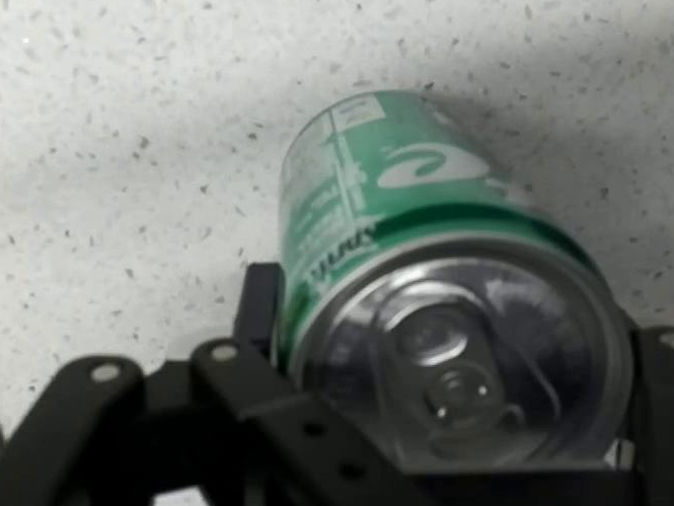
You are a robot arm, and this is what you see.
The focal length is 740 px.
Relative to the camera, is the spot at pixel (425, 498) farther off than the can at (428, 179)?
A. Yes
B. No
B. No
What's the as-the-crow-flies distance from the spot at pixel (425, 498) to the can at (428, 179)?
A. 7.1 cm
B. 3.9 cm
A. 7.1 cm
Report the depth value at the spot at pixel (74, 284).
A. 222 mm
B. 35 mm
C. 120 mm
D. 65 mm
A. 222 mm
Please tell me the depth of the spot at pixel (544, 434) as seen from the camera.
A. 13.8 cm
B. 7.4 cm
A. 13.8 cm
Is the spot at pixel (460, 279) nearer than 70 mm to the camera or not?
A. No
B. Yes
A. No
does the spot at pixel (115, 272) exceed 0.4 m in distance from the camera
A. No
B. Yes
A. No
